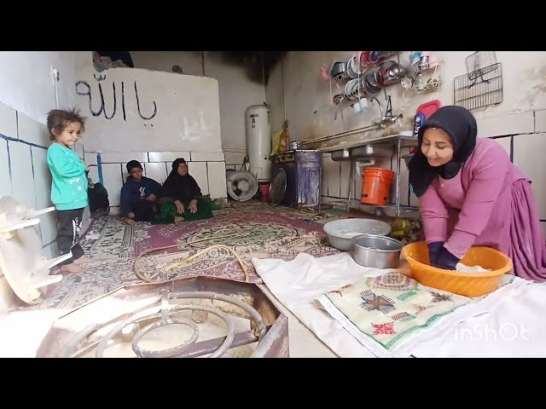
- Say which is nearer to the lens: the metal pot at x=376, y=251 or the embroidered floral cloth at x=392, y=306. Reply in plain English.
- The embroidered floral cloth, I think.
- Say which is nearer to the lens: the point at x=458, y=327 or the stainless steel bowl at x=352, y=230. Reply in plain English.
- The point at x=458, y=327, I think.
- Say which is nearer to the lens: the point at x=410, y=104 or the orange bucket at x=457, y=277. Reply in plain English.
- The orange bucket at x=457, y=277, I think.
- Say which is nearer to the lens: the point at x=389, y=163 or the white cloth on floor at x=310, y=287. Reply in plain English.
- The white cloth on floor at x=310, y=287, I think.
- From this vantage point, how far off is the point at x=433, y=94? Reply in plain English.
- That's 8.5 feet.
